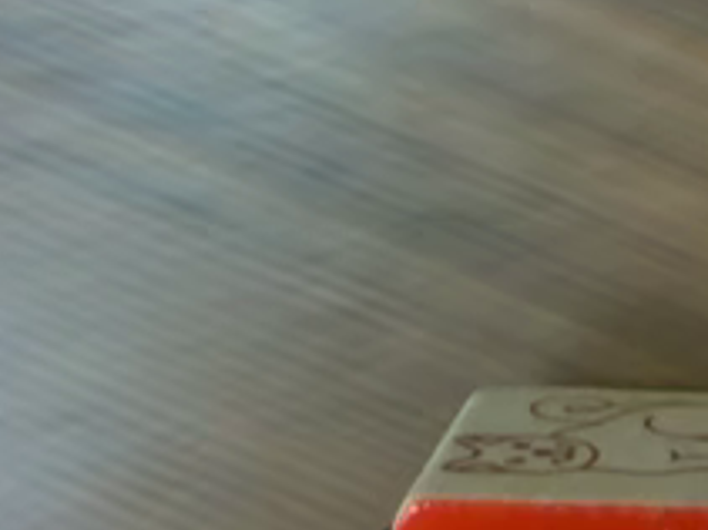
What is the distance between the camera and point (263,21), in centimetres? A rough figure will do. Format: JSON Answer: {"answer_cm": 11}
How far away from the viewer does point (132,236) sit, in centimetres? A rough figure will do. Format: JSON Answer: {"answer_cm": 12}
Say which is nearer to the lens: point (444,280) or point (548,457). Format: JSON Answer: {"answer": "point (548,457)"}
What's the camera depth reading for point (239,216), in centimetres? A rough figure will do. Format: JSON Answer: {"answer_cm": 11}
